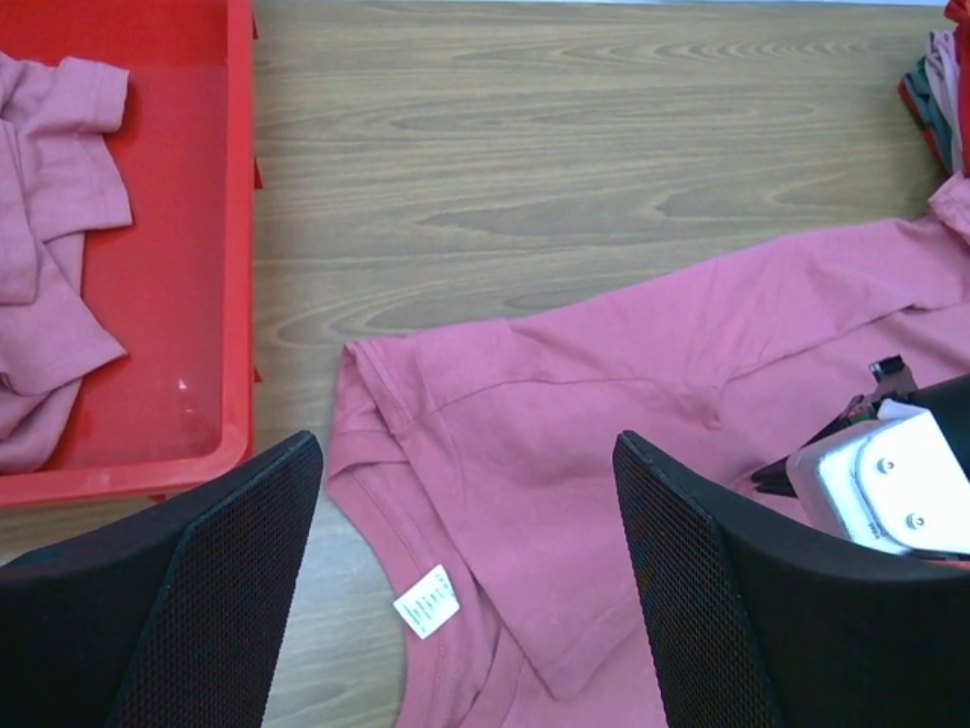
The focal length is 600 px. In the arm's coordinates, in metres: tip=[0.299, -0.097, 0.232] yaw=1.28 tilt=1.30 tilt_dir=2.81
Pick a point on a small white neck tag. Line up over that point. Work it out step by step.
Small white neck tag: pixel (428, 604)
Where the gripper would land: (421, 555)
Gap right in the picture: about 0.005 m
Gap up in the picture: about -0.027 m
Picture right, in the arm's axes = (cos(yaw), sin(yaw)) = (cos(1.28), sin(1.28)) = (0.287, 0.958)
Picture up, in the arm's axes = (-sin(yaw), cos(yaw)) = (-0.958, 0.287)
Move = gap right * picture right + gap up * picture up = 0.005 * (0.287, 0.958) + (-0.027) * (-0.958, 0.287) = (0.027, -0.003) m
Target = tip + move = (0.299, -0.097) + (0.027, -0.003) = (0.326, -0.100) m
Distance to move = sqrt(0.027^2 + (-0.003)^2) = 0.027 m
Lined up already (within 0.02 m)? 0.027 >= 0.02, so no
